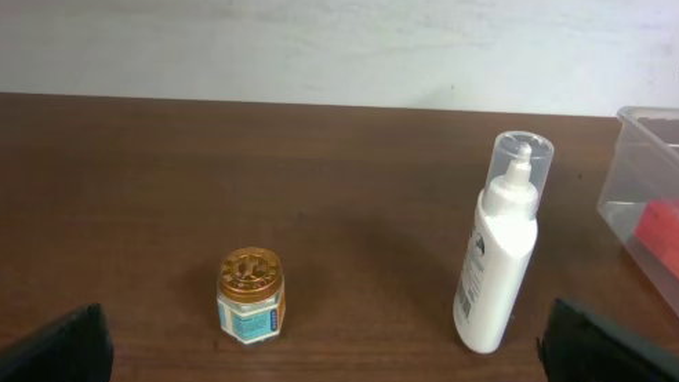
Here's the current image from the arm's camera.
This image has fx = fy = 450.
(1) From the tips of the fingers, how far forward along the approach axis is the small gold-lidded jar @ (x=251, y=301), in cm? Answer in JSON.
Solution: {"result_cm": 13.3}
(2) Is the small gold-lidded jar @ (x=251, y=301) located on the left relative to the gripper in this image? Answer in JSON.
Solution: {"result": true}
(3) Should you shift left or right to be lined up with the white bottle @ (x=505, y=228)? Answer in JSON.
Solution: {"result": "right"}
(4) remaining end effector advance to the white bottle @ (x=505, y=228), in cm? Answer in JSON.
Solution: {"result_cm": 13.0}
